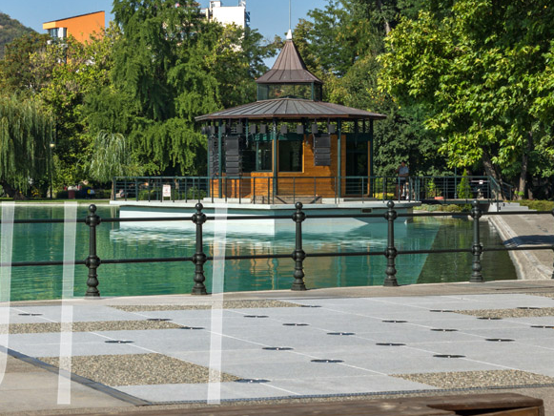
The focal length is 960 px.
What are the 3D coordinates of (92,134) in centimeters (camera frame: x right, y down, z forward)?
(-1275, -509, 6567)

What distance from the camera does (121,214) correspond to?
4701 centimetres

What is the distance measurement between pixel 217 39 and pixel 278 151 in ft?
92.8

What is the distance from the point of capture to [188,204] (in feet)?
139

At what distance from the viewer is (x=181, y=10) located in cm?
6659

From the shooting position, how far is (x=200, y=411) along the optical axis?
175 inches

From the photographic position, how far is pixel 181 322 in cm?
1099

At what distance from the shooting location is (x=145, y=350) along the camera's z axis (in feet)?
29.1

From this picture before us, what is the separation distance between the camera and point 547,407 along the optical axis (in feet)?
21.6

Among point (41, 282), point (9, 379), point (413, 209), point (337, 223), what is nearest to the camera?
point (9, 379)

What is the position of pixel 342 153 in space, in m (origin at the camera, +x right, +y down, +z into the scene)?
(3.16, -2.64, 46.38)

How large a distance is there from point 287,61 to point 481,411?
47.6 meters

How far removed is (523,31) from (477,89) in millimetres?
1830

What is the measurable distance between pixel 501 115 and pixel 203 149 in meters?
44.2

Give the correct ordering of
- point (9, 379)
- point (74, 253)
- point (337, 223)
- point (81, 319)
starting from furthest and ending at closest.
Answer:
point (337, 223), point (74, 253), point (81, 319), point (9, 379)

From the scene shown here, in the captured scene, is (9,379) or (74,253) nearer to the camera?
(9,379)

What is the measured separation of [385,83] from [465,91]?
262 cm

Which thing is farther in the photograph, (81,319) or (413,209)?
(413,209)

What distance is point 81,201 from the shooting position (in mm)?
63294

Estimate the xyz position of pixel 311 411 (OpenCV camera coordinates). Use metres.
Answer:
(0.16, 0.93, 4.43)

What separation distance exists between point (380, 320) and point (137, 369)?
4042mm

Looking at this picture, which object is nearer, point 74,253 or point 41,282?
point 41,282

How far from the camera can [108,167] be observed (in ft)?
207
